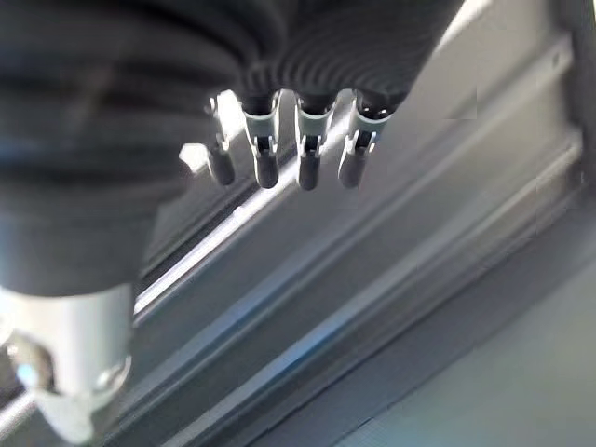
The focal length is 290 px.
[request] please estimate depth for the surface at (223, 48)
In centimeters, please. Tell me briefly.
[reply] Close to 5 centimeters.
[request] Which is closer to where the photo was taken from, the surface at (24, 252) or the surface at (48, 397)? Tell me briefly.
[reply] The surface at (24, 252) is in front.
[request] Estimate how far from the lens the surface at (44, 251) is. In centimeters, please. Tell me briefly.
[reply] Somewhere near 7 centimeters.
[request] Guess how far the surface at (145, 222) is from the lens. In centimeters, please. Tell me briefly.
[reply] About 7 centimeters.
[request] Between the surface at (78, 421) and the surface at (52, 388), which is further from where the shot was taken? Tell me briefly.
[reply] My answer is the surface at (78, 421).
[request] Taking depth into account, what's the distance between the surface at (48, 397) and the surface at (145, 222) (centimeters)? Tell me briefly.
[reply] About 9 centimeters apart.
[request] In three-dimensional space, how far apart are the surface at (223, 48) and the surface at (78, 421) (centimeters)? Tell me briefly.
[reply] Approximately 16 centimeters.
